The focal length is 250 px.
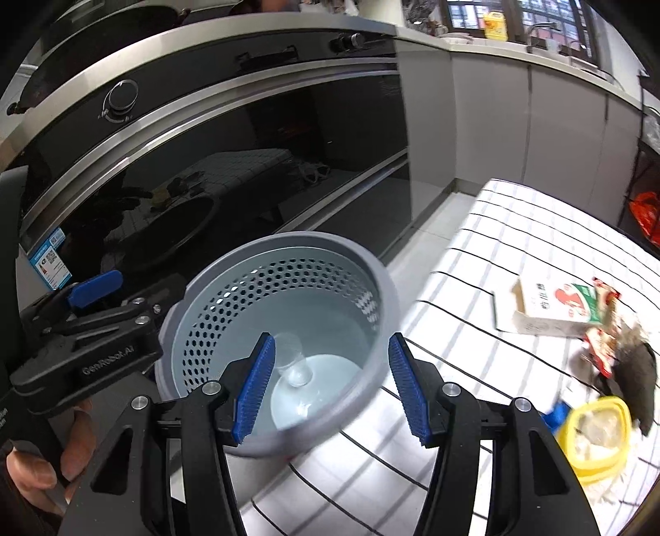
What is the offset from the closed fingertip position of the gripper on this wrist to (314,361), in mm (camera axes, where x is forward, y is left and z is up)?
(348, 34, -120)

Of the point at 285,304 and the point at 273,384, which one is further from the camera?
the point at 273,384

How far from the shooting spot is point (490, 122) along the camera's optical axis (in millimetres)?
782

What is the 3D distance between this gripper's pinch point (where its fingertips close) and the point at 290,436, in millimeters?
79

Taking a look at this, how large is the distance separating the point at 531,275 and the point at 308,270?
0.292 metres

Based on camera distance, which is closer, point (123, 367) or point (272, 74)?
point (123, 367)

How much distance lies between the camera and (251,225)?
1.398 ft

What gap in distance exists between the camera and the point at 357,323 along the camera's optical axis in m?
0.349

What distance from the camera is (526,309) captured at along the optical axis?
0.176 metres

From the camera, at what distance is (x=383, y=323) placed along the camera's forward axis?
19.9 cm

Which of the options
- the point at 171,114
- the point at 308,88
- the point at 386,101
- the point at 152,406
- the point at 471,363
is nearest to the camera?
the point at 152,406

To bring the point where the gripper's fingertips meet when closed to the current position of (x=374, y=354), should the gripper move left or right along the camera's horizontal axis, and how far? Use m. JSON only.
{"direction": "right", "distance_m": 0.031}

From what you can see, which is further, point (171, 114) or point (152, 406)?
point (171, 114)

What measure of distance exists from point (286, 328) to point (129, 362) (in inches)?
13.37

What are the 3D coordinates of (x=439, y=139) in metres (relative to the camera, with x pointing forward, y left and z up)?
(0.827, -0.426, 0.561)

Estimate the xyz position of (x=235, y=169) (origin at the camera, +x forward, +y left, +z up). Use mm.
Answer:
(356, 153, 179)

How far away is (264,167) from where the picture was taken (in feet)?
1.283

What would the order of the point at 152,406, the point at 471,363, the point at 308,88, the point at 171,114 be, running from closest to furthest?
the point at 152,406 < the point at 471,363 < the point at 171,114 < the point at 308,88

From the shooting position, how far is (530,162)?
2.493 feet

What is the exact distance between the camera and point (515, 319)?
189 mm

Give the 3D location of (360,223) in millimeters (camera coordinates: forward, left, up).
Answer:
(664, -78, 156)

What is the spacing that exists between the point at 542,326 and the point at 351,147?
1.688 feet

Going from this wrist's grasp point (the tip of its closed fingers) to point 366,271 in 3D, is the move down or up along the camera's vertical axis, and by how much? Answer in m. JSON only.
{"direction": "up", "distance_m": 0.047}

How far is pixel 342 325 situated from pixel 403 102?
2.137ft

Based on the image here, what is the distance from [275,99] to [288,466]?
0.489m

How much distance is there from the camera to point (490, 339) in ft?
0.631

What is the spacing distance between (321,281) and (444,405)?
29.5cm
